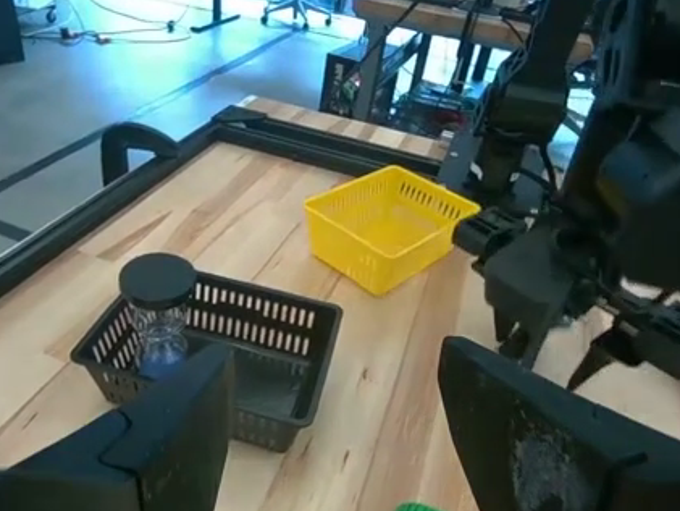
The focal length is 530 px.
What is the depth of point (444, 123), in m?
2.72
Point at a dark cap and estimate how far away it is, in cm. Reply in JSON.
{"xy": [157, 274], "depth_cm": 31.7}
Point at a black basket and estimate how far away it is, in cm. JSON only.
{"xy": [277, 325], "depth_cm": 39.9}
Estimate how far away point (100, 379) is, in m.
0.33
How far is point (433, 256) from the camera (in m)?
0.52
